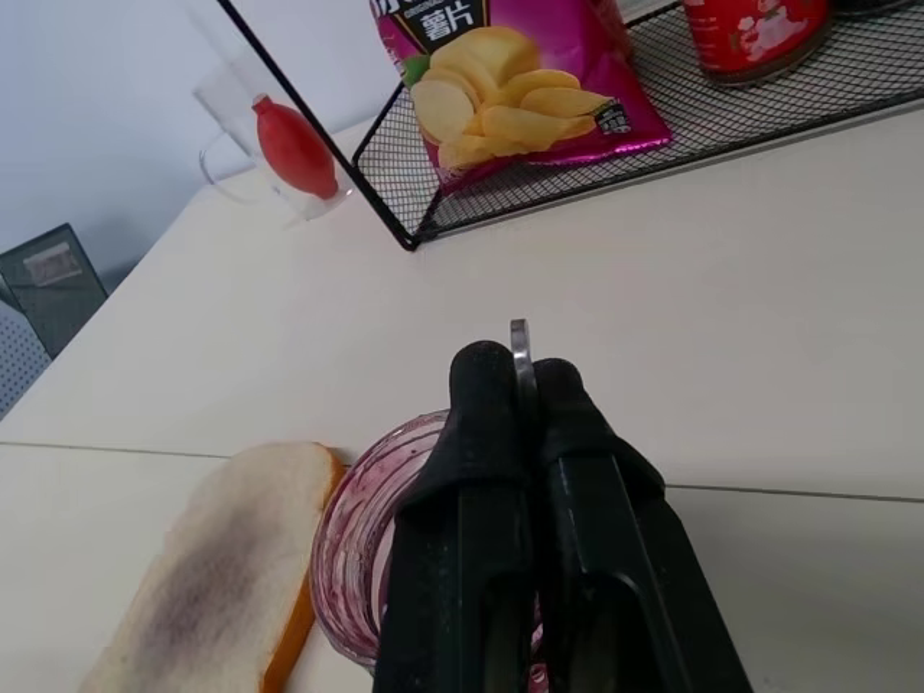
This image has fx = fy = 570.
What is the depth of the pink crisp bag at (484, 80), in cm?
28.1
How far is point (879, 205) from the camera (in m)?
0.200
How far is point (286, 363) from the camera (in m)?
0.348
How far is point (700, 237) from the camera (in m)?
0.236
